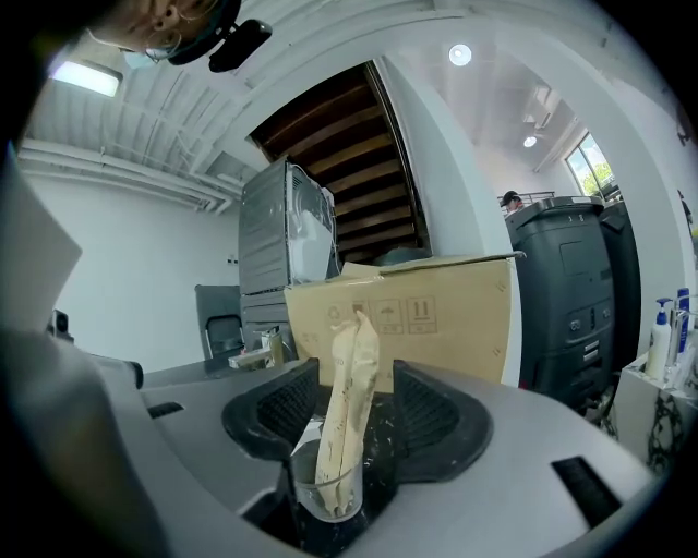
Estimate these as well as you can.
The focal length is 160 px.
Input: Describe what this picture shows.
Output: A fisheye view of a white-walled room shows black gripper fingers around a clear cup holding a long cream-colored item, with a cardboard box, large dark bins and the underside of a staircase behind.
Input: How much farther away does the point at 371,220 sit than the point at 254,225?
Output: 3.6 feet
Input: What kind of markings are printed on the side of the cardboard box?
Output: Shipping and handling symbols, including upward arrows
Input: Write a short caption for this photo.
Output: A gripper reaches toward a clear cup in front of a cardboard box.
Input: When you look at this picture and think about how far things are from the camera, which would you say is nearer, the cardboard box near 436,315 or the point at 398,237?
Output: the cardboard box near 436,315
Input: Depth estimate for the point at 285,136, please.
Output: 4.2 feet
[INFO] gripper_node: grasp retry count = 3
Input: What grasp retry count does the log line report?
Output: 3 retries
